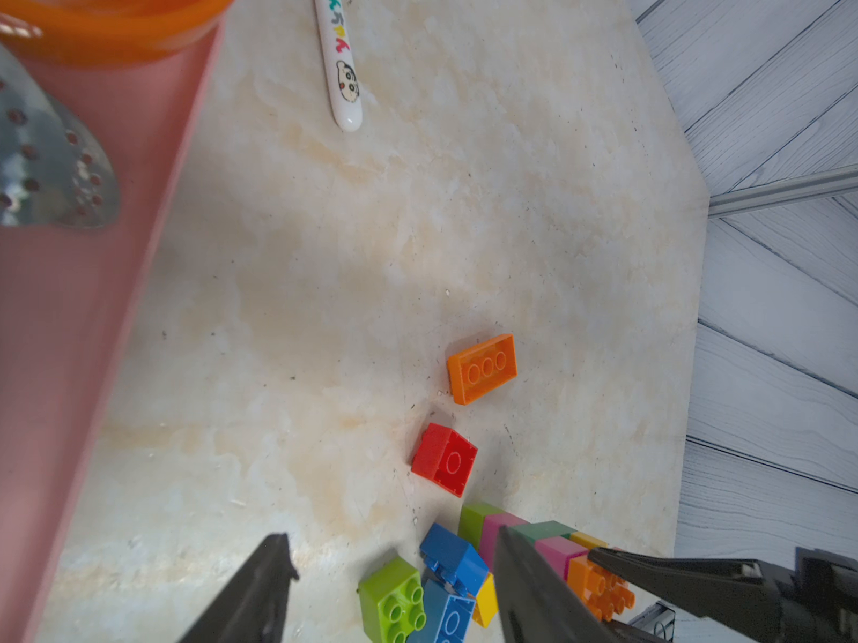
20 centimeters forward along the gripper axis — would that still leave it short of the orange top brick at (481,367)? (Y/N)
N

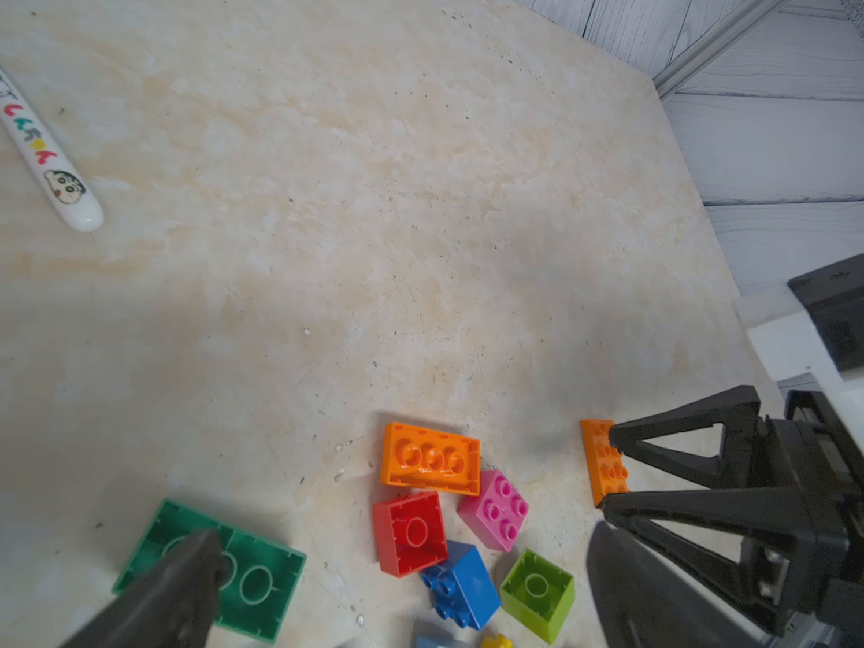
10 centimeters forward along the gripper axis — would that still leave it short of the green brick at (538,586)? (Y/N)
N

